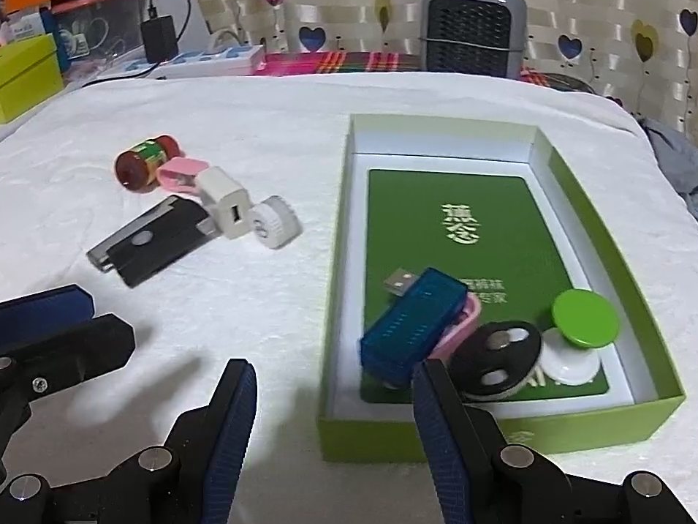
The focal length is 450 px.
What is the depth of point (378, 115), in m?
0.314
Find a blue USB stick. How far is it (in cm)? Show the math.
Location: (404, 337)
Edges: (388, 309), (436, 343)
Apparent size = sqrt((436 - 388)^2 + (343 - 309)^2) = 59 px
Physical size ≈ 2.4 cm
Depth = focal length * physical size / apparent size = 450 * 2.4 / 59 = 18.3 cm
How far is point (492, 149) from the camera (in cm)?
32.1
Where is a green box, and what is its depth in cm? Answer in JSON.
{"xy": [359, 429], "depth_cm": 14.3}
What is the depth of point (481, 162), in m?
0.324
